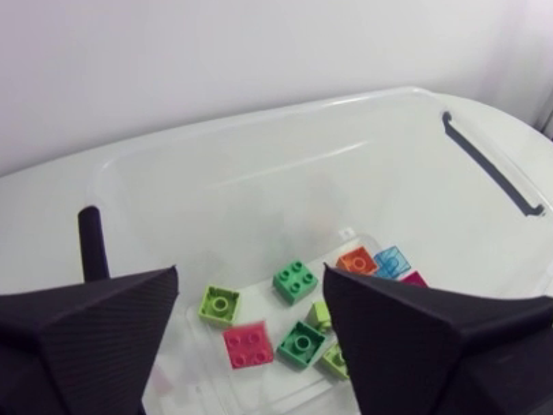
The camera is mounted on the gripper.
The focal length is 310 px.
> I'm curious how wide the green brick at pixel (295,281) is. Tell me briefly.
Around 36 millimeters across.
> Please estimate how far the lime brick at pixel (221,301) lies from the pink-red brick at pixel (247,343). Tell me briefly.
About 47 millimeters.
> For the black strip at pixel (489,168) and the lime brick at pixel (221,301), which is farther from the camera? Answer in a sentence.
That's the lime brick.
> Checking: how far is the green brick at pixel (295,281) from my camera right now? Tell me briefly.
Roughly 281 millimeters from the viewpoint.
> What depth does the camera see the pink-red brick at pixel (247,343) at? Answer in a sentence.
It's roughly 239 millimeters from the lens.
